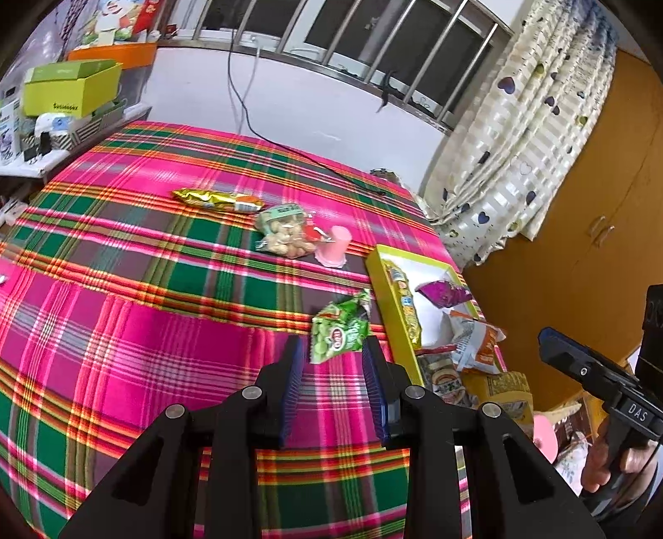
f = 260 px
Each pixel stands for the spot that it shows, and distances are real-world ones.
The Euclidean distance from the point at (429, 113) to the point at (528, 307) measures 81.5 cm.
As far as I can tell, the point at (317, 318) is 23.4 cm from the camera.
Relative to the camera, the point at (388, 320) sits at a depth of 27.6 cm.
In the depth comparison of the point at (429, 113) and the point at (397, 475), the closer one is the point at (397, 475).
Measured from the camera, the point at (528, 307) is 79.0 cm away.
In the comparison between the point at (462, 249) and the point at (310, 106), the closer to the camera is the point at (310, 106).
